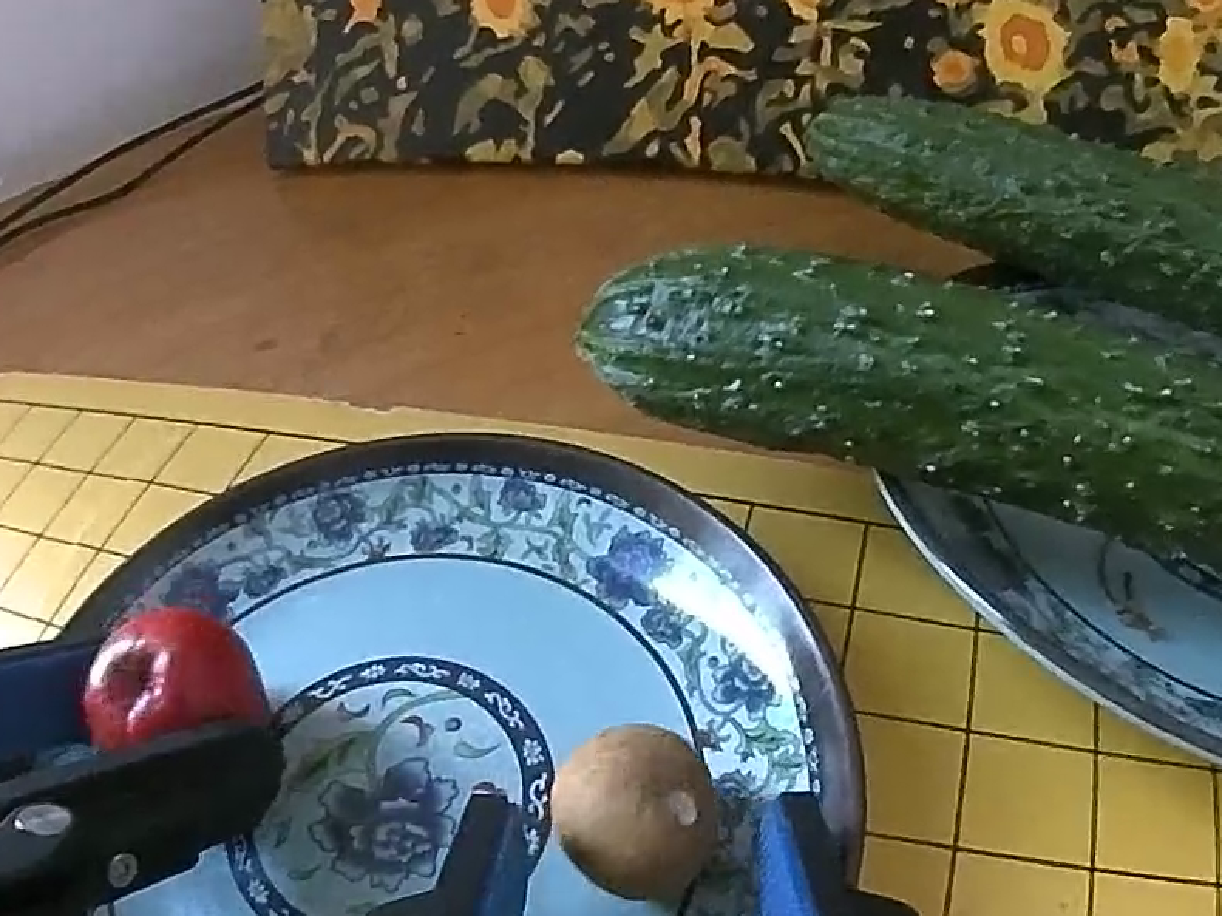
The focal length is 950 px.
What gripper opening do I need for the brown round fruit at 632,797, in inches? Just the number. 0.9
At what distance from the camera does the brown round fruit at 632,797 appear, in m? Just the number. 0.124
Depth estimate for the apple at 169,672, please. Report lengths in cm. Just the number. 13.4
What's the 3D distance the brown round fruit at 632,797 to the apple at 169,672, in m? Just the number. 0.074
